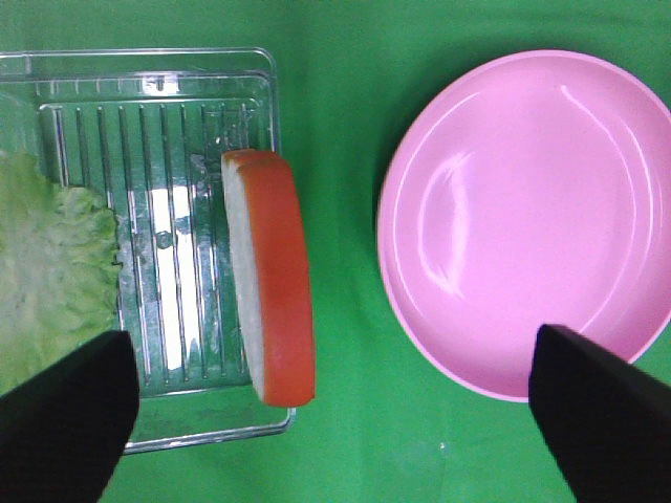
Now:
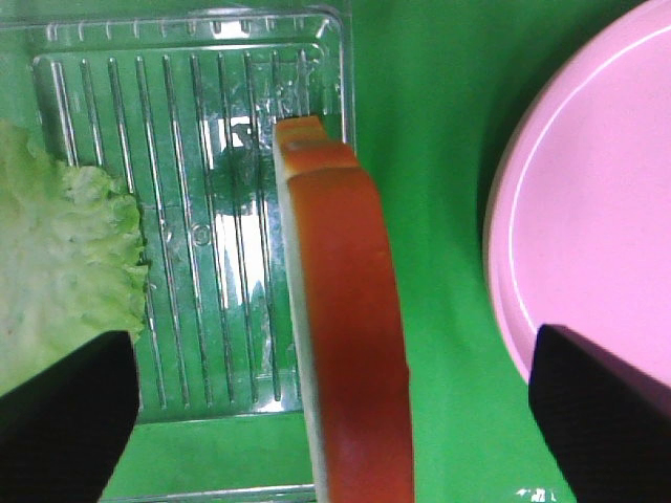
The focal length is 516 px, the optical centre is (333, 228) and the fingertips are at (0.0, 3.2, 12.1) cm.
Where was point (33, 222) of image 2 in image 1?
[34, 226]
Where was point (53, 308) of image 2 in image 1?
[46, 295]
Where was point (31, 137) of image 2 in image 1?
[37, 163]
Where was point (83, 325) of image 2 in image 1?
[66, 311]
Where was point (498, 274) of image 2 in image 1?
[385, 251]
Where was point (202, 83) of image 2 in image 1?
[169, 125]
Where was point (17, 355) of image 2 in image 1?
[20, 326]
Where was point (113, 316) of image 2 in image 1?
[90, 306]
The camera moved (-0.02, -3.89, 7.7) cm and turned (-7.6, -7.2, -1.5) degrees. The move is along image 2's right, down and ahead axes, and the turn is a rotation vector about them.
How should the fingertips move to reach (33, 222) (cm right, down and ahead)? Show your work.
Same point in image 1: (34, 226)
Lens distortion: small
Without the rotation = (34, 226) rotated by (7.6, 7.2, 1.5) degrees = (114, 153)
Parallax in x = 114 − 33 = 81 px
Pixels from centre = 114 − 333 = -219 px
Depth = (focal length × move right − pixels from centre × move ahead) / parallax = (516 × (-0.02) − (-219) × 7.7) / 81 = (-10.32 − (-1686.3)) / 81 = 1675.98 / 81 = 20.7 cm
Right of the camera = (x − centre x) × depth / focal length = (33 − 333) × 20.7 / 516 = -12.0 cm
Down from the camera = (y − centre y) × depth / focal length = (222 − 228) × 20.7 / 516 = -0.2 cm
Offset = (right, down, depth) − fingertips = (-12.0, -0.2, 20.7) − (0.0, 3.2, 12.1) = (-12.0, -3.4, 8.6) cm
Between the fingers? no
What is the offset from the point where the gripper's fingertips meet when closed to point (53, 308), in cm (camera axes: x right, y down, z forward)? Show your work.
Same point in image 1: (46, 295)
Lens distortion: small
Without the rotation = (46, 295) rotated by (7.6, 7.2, 1.5) degrees = (127, 218)
Parallax in y = 218 − 308 = -90 px
Pixels from centre = 218 − 228 = -10 px
Depth = (focal length × move down − pixels from centre × move ahead) / parallax = (516 × (-3.89) − (-10) × 7.7) / (-90) = (-2007.24 − (-77)) / (-90) = -1930.24 / (-90) = 21.4 cm
Right of the camera = (x − centre x) × depth / focal length = (53 − 333) × 21.4 / 516 = -11.6 cm
Down from the camera = (y − centre y) × depth / focal length = (308 − 228) × 21.4 / 516 = 3.3 cm
Offset = (right, down, depth) − fingertips = (-11.6, 3.3, 21.4) − (0.0, 3.2, 12.1) = (-11.6, 0.1, 9.3) cm
Between the fingers? no
